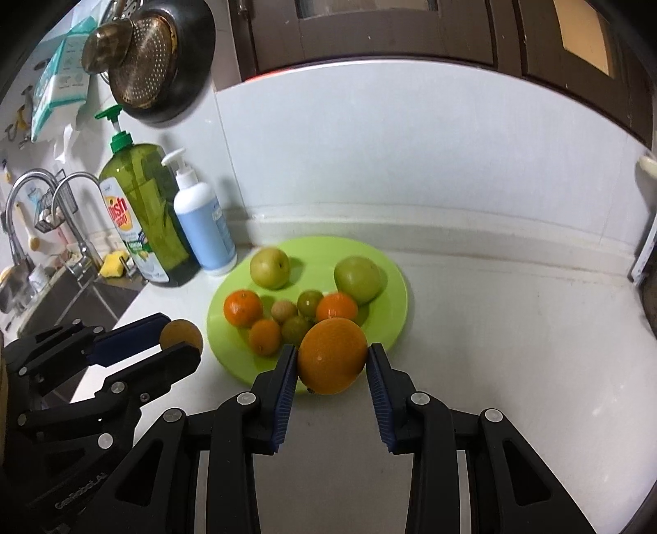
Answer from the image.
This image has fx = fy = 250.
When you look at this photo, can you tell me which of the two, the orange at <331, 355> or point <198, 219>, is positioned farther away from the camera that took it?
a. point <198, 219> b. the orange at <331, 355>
a
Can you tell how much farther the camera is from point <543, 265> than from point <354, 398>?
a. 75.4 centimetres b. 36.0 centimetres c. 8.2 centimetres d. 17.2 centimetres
c
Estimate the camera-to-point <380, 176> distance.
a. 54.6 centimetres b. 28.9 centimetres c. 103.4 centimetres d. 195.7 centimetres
b
